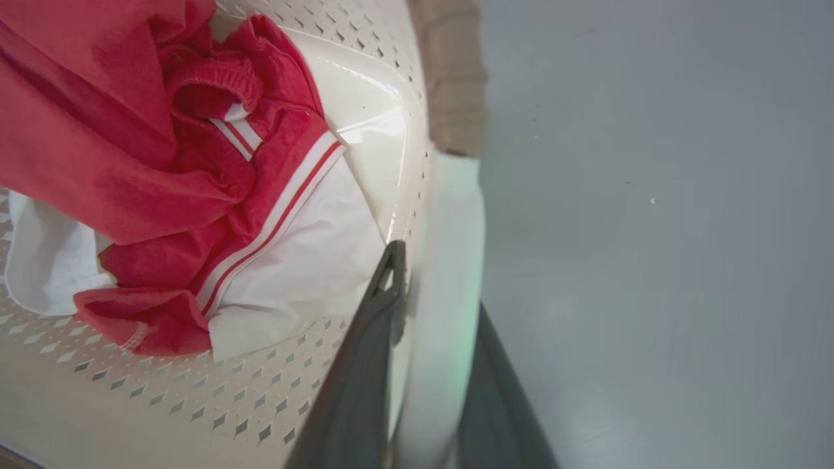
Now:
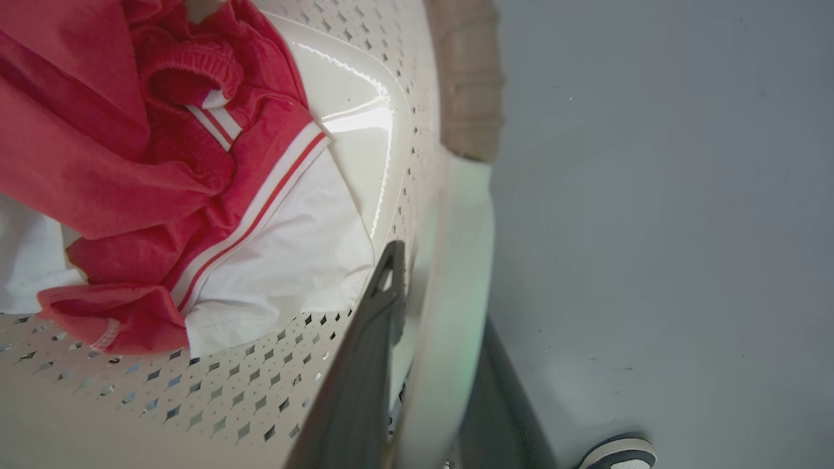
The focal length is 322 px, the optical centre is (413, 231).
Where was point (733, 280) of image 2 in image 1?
out of view
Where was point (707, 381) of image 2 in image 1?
out of view
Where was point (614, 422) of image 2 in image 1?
out of view
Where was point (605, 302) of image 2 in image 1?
out of view
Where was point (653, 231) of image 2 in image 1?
out of view
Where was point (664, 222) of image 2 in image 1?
out of view
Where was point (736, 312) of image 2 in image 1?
out of view
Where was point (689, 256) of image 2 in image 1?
out of view
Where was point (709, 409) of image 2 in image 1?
out of view
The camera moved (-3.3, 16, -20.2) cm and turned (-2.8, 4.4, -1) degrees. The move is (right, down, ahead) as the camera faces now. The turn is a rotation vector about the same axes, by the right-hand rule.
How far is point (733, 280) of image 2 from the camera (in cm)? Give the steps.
Same point in image 1: out of view, so can't triangulate
Estimated depth ~ 33.5 cm
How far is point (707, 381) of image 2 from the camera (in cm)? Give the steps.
Same point in image 1: out of view, so can't triangulate
Estimated depth ~ 37.8 cm
